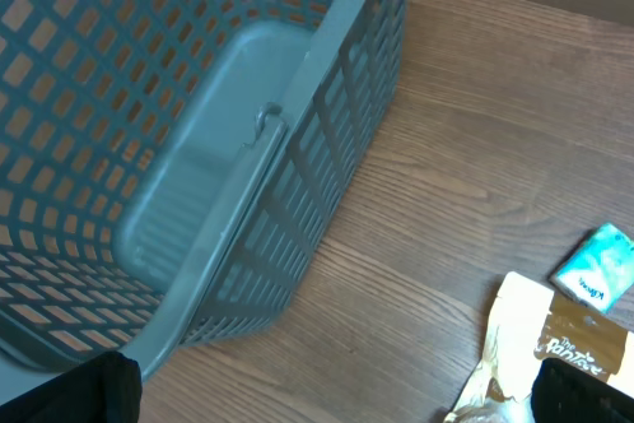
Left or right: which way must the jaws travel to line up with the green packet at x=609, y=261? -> Right
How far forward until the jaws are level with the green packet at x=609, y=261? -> 25.7 centimeters
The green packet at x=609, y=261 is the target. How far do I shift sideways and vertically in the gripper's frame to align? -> Right 25.5 centimeters / down 12.0 centimeters
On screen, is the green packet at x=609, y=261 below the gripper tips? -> No
